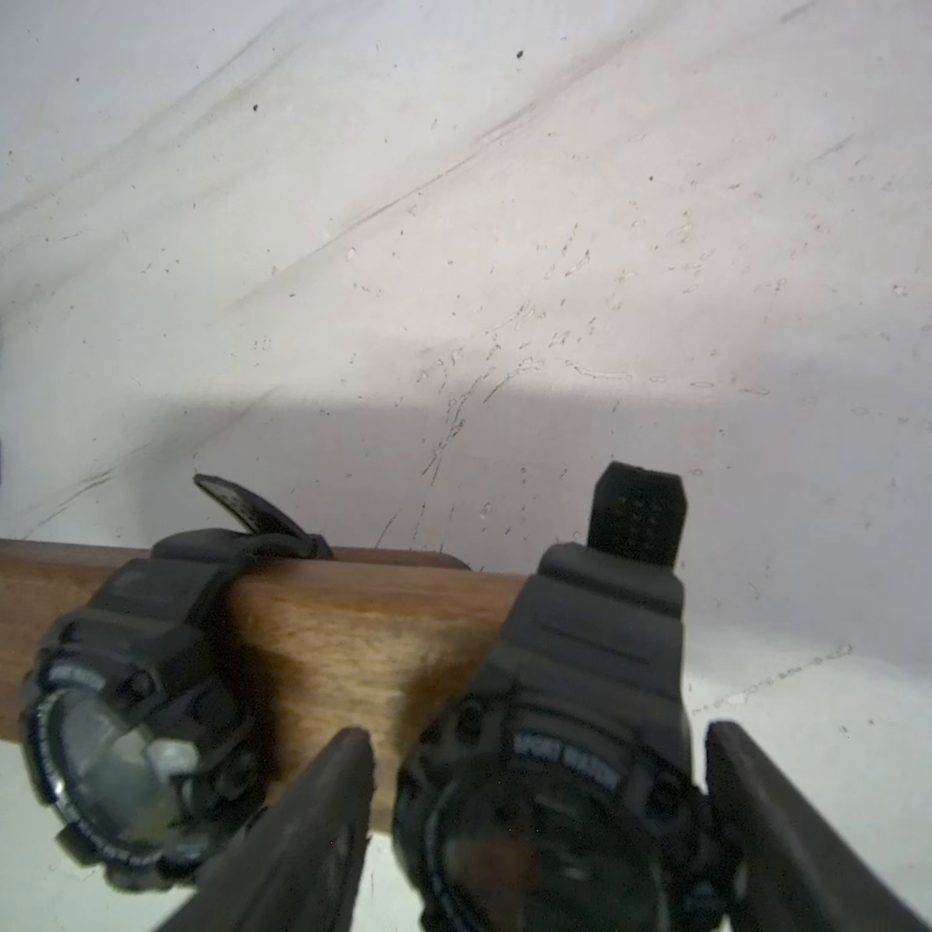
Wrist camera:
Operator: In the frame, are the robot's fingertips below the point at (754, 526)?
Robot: yep
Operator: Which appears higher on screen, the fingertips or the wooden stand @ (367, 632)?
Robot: the wooden stand @ (367, 632)
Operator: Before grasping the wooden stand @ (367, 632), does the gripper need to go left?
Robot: yep
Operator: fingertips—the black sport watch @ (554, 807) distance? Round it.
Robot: 1 in
